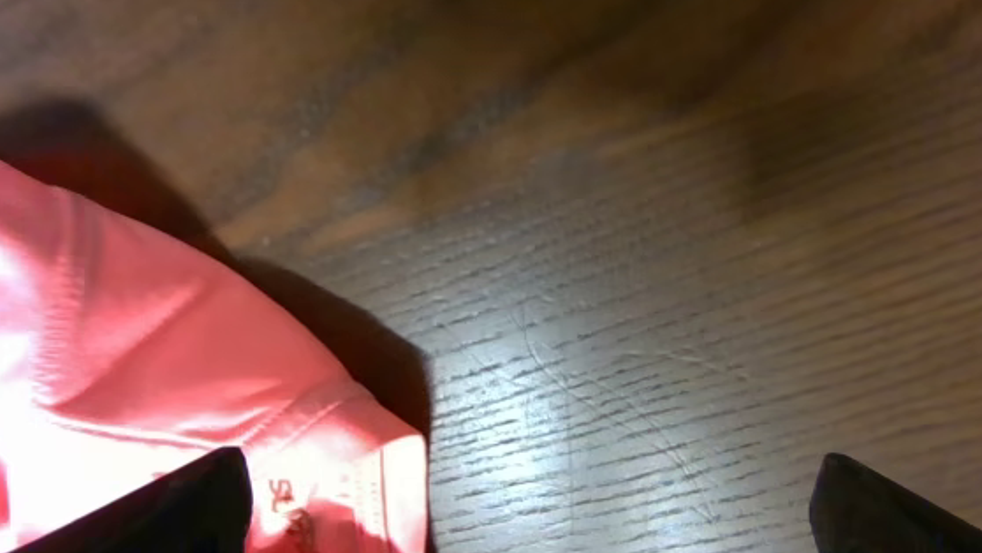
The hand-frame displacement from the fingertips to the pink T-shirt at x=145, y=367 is 8.7 centimeters left, 0.2 centimeters up and 3.6 centimeters forward.
